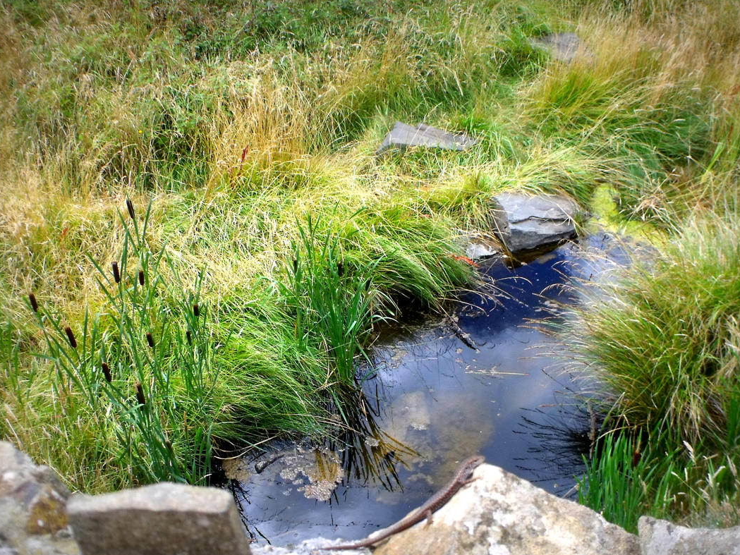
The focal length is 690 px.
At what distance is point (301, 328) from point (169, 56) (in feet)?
9.47

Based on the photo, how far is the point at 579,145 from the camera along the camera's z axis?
496 centimetres

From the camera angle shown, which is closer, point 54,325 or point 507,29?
point 54,325

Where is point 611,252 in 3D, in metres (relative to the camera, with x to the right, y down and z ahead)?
(1.53, -0.16, 4.38)

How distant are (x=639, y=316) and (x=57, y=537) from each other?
2.62 meters

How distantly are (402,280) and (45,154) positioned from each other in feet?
8.13

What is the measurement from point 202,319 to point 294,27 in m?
3.28

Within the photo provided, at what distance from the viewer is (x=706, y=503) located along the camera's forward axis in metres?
2.62

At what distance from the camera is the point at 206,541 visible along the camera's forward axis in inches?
55.8

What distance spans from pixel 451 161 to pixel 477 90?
107 centimetres

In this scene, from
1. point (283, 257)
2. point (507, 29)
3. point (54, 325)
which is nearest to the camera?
point (54, 325)

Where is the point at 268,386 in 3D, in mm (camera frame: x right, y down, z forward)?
(-480, 515, 3272)

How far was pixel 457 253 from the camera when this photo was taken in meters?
4.26

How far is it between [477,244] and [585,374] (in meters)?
1.28

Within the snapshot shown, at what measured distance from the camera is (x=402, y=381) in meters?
3.59

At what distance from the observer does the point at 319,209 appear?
4.21 metres

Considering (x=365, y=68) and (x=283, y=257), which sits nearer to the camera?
(x=283, y=257)

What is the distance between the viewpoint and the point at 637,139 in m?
5.09

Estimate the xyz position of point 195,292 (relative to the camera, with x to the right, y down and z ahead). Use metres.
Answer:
(-0.87, 0.08, 3.49)

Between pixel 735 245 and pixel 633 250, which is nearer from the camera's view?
pixel 735 245

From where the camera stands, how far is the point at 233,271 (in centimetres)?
384

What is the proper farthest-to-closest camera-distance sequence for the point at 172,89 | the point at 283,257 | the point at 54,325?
the point at 172,89 → the point at 283,257 → the point at 54,325

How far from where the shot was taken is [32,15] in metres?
5.64
